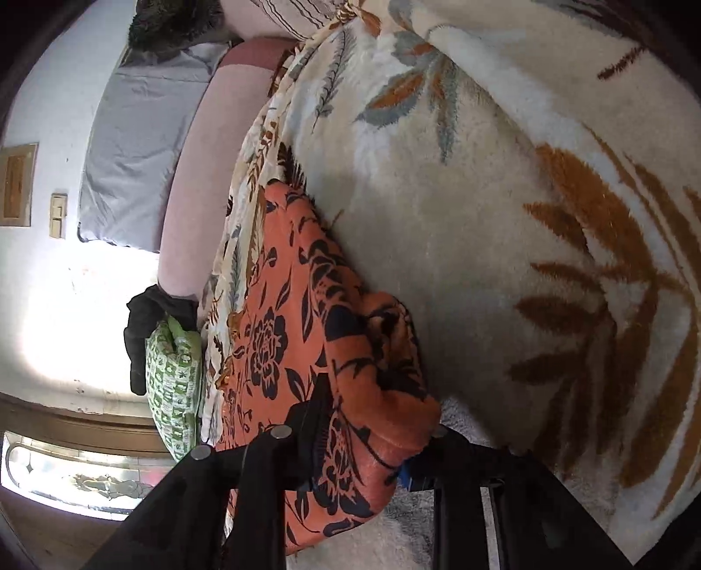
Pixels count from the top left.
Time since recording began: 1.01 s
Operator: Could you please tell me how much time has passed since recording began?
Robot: 1.01 s
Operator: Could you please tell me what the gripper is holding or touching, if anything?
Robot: Orange cloth with a dark floral pattern
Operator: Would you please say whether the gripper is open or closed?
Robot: The gripper is partly open, with cloth between its jaws.
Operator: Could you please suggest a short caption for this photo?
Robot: Robot gripper handling fabric indoors
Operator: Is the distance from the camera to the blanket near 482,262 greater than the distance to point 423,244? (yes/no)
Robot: no
